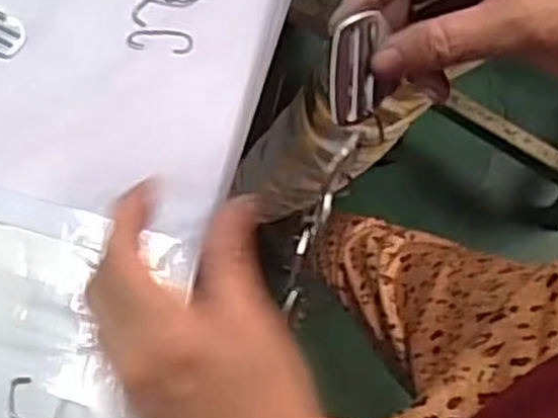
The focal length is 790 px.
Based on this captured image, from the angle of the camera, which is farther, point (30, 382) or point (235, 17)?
point (235, 17)

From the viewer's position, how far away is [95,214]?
45.0 centimetres

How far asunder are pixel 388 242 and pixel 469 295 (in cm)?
16.9

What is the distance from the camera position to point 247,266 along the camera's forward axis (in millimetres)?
324

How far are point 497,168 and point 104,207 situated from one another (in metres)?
0.92

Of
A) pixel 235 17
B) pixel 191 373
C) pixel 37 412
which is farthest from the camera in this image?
pixel 235 17

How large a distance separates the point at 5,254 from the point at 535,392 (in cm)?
29.9

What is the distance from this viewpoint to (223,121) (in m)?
0.48

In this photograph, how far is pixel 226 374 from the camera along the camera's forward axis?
0.955 ft

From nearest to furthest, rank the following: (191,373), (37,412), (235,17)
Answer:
(191,373)
(37,412)
(235,17)

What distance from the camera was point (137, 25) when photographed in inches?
19.72

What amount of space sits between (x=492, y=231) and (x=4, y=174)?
3.282ft

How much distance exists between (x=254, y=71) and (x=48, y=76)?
5.15 inches

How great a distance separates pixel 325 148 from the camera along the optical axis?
927 millimetres

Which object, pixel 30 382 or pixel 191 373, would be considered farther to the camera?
pixel 30 382

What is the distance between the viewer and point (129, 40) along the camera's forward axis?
1.632 ft

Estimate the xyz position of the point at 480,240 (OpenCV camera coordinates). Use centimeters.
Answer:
(30.9, 4.8, 133.5)

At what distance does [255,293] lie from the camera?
321 millimetres

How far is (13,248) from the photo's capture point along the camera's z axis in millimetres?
442

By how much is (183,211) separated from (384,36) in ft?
0.60

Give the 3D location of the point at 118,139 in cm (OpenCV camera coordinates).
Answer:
(-9.7, -4.2, 47.3)

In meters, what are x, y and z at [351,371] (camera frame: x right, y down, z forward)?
(0.087, 0.206, 1.044)
